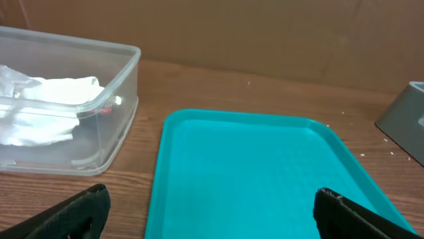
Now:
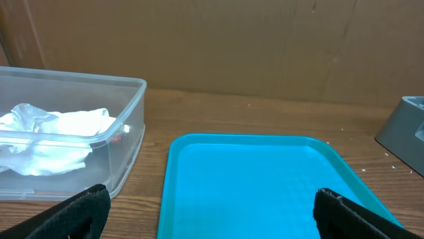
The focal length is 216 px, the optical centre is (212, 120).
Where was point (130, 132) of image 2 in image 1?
[122, 104]
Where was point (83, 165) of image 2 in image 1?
[70, 137]
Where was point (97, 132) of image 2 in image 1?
[85, 102]
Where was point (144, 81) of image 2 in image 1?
[138, 50]
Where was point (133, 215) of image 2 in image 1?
[123, 191]
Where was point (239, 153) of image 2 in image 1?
[237, 132]
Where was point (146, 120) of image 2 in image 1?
[139, 93]
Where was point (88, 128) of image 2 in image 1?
[75, 97]
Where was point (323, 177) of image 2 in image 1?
[322, 162]
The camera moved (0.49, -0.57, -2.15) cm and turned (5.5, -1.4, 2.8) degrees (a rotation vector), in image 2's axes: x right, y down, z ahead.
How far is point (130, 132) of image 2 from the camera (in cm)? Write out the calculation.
Same point in image 1: (122, 104)
Lens distortion: small
With the camera's turn undone = (122, 104) rotated by (-5.5, 1.4, -2.8) degrees = (128, 129)
Parallax in y = 129 - 132 = -3 px, too small to triangulate
Depth by eye: about 31.6 cm
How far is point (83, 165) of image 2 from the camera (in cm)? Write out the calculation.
Same point in image 1: (70, 137)
Lens distortion: small
With the camera's turn undone = (70, 137) rotated by (-5.5, 1.4, -2.8) degrees = (77, 164)
Parallax in x = 77 - 83 = -6 px, too small to triangulate
Depth by eye: about 26.8 cm
